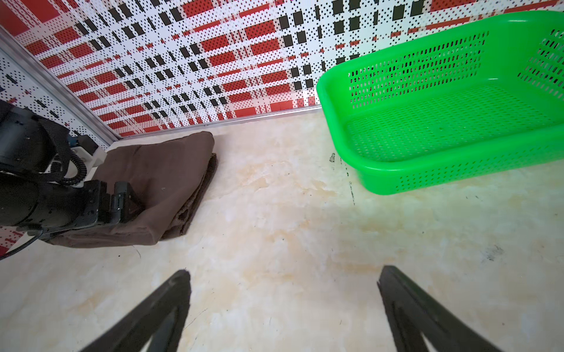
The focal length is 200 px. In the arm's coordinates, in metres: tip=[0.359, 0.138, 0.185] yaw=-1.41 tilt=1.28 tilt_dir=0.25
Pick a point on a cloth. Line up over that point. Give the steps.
Cloth: pixel (169, 170)
Spot straight below the gripper: (326, 346)
Error right in the picture ≈ -0.297 m
Error up in the picture ≈ 0.281 m
Picture right, in the arm's axes = (cos(yaw), sin(yaw)) = (cos(-1.41), sin(-1.41)) = (0.160, -0.987)
Picture up, in the arm's axes = (-sin(yaw), cos(yaw)) = (0.987, 0.160)
Move = error right × picture right + error up × picture up = -0.297 × (0.160, -0.987) + 0.281 × (0.987, 0.160) = (0.230, 0.338) m
Goal = tip + move = (0.359, 0.138) + (0.230, 0.338) = (0.589, 0.476) m
Distance to move = √(0.230² + 0.338²) = 0.409 m
Lined up before the move (within 0.02 m)? 0.409 ≥ 0.02, so no
